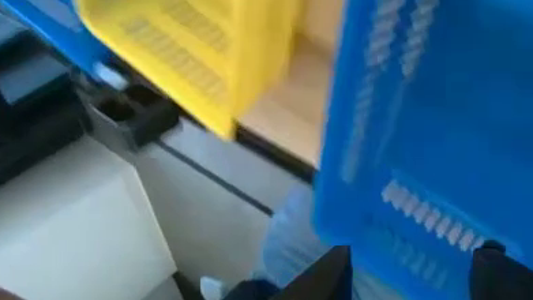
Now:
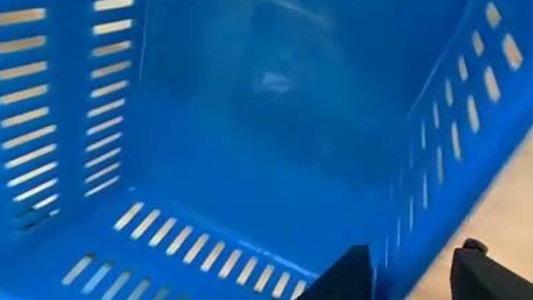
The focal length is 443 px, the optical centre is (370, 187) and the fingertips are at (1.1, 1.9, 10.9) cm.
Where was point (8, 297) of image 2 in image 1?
[331, 235]
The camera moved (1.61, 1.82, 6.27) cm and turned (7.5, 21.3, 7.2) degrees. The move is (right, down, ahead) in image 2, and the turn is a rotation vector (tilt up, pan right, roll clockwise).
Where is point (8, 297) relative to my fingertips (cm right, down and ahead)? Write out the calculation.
Same point in image 1: (331, 235)
Lens distortion: small
Corrected for the turn = (331, 235) rotated by (-7.5, -21.3, -7.2) degrees = (159, 321)
Parallax in x = 159 - 8 = 151 px
Pixels from centre = 159 - 370 = -211 px
Depth = (focal length * move right - pixels from centre * move ahead) / parallax = (443 * 1.61 - (-211) * 6.27) / 151 = (713.23 - (-1322.97)) / 151 = 2036.2 / 151 = 13.5 cm
Right of the camera ~ -11.2 cm
Down from the camera ~ 3.4 cm
From the fingertips = (right, down, depth) - fingertips = (-11.2, 3.4, 13.5) - (1.1, 1.9, 10.9) = (-12.3, 1.5, 2.6) cm
Would closing now pinch that exact spot? no
